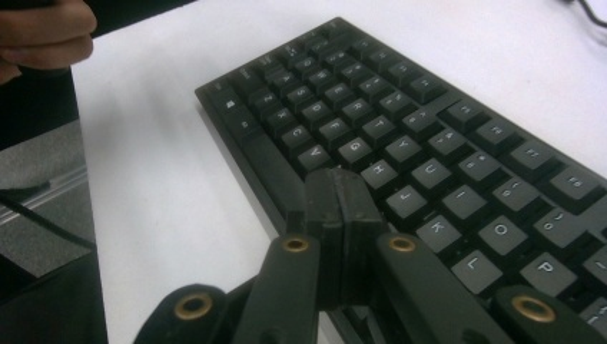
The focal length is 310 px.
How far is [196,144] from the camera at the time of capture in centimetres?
21.1

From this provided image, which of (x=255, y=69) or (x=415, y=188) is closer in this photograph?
(x=415, y=188)

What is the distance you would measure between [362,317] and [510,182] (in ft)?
0.293

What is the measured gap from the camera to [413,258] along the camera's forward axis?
6.4 centimetres

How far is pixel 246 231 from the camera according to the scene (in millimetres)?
165

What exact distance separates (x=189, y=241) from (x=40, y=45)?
140 millimetres

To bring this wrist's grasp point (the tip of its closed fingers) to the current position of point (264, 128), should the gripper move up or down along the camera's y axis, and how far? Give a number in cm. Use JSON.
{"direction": "up", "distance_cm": 3.3}

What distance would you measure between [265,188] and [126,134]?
136 millimetres

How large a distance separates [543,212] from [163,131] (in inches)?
8.89

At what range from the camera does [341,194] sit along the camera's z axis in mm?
89

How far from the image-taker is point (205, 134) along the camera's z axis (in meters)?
0.215

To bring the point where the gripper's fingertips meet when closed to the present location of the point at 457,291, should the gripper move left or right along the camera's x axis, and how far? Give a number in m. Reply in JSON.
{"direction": "right", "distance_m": 0.018}

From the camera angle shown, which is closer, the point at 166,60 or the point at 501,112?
the point at 501,112

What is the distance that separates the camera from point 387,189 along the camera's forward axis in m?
0.144

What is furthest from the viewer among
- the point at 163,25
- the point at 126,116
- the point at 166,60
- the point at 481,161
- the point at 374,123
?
the point at 163,25

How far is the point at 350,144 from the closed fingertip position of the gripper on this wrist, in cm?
5.5

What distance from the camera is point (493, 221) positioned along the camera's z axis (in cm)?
12.5

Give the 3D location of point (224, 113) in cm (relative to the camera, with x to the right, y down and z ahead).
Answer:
(-5.0, -3.7, 19.8)

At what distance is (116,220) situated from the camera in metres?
0.183

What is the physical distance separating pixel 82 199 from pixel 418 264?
4.076 ft

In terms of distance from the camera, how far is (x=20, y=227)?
1006mm

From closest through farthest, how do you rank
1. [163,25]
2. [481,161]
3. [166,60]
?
[481,161]
[166,60]
[163,25]

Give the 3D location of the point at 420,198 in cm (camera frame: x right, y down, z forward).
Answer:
(5.1, 1.2, 13.7)

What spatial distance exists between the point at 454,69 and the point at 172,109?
0.683 feet

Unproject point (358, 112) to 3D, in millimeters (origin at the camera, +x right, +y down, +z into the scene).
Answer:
(31, -33, 174)

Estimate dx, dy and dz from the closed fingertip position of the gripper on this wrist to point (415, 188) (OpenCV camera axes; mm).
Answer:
(43, 1, 32)
